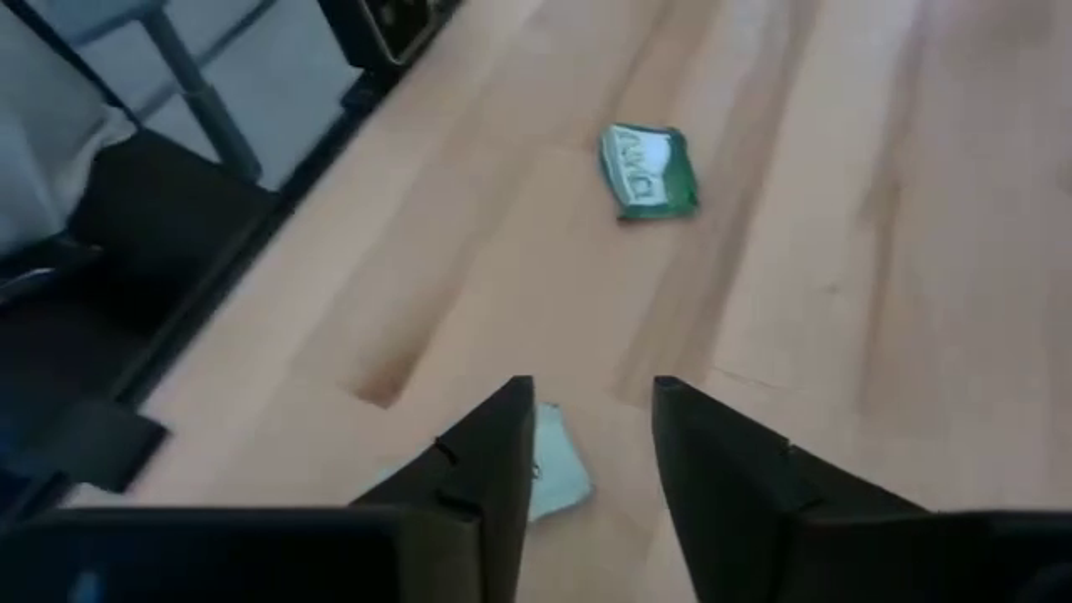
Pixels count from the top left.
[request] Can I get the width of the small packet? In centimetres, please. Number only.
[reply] 3.5
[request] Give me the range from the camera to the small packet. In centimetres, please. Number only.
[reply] 21.5
